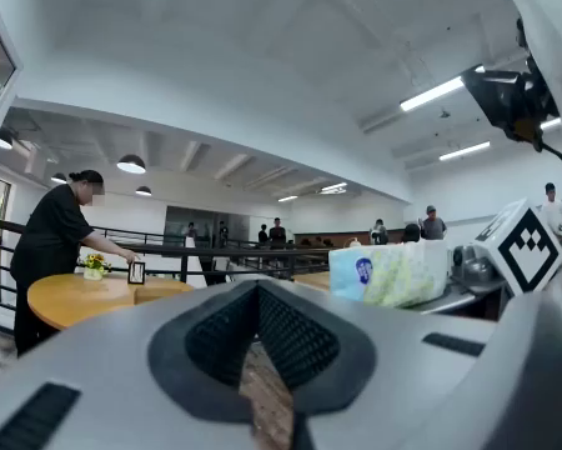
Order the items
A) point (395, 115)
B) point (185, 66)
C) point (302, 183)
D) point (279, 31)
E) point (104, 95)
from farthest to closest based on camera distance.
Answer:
point (302, 183) → point (395, 115) → point (279, 31) → point (185, 66) → point (104, 95)

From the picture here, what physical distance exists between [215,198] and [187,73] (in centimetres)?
436.6

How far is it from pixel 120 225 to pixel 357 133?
6.396 m

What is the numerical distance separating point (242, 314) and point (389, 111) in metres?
3.897

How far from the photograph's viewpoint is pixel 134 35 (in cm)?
98.0

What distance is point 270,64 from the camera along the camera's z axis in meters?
2.006

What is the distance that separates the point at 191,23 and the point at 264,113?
5.094 feet

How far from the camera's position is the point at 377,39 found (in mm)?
1543

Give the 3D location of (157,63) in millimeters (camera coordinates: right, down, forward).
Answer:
(-1201, -1588, 1192)

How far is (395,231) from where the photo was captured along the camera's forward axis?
4902 millimetres

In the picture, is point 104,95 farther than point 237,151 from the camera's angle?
No

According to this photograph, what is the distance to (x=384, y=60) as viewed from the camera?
1.842 metres

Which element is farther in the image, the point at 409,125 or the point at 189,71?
the point at 409,125

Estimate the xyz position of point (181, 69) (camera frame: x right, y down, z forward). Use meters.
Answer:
(-0.988, -1.573, 1.342)

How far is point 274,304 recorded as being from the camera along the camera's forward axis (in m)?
0.100

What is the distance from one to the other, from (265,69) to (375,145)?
264.3 cm

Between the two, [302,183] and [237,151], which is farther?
[302,183]

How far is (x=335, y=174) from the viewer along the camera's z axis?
2.606 m

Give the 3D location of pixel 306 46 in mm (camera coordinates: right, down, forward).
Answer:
(418, -2246, 1779)

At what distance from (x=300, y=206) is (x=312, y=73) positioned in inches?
164.00

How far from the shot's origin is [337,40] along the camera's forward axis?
165.1 cm

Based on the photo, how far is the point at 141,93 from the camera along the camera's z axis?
1138mm

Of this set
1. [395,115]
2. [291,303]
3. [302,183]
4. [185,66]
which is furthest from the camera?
[302,183]
